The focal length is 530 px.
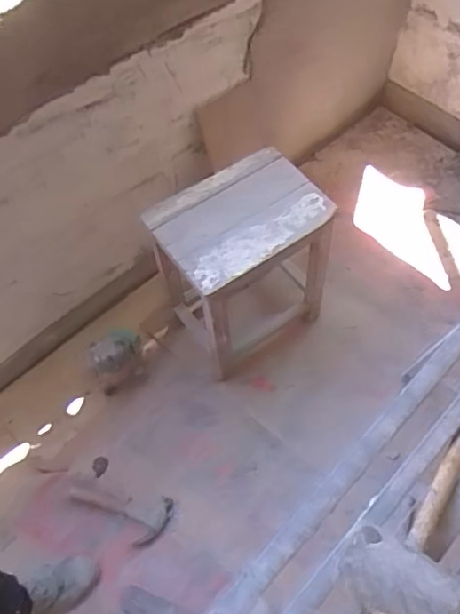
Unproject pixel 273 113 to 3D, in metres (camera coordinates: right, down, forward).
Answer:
(0.119, -0.526, 1.433)

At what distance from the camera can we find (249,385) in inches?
52.44

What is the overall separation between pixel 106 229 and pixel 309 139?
70.9cm

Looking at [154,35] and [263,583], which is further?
[154,35]

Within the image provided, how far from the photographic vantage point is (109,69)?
96.9cm

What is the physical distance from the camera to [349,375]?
4.423 ft

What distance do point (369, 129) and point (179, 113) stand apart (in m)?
0.88

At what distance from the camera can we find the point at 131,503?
1203 millimetres

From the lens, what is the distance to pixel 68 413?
52.15 inches

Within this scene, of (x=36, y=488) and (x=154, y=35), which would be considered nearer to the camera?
(x=154, y=35)

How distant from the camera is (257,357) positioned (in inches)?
54.12

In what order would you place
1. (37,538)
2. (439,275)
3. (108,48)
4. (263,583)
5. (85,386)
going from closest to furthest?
(263,583) < (108,48) < (37,538) < (85,386) < (439,275)

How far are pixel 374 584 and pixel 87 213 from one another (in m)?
0.93

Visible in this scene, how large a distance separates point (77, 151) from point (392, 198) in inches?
36.90

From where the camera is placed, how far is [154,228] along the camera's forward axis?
1072mm

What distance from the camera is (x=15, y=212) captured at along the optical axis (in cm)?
103.9

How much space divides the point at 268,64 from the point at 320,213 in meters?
0.44

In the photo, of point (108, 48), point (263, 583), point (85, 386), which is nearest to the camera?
point (263, 583)

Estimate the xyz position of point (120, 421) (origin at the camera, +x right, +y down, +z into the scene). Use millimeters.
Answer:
(-263, 278, 1309)

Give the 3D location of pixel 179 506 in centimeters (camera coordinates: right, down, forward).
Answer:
(-11.1, 45.1, 120.8)

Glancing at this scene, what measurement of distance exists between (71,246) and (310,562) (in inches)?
33.84

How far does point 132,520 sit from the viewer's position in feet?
3.92

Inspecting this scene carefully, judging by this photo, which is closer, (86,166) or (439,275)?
(86,166)
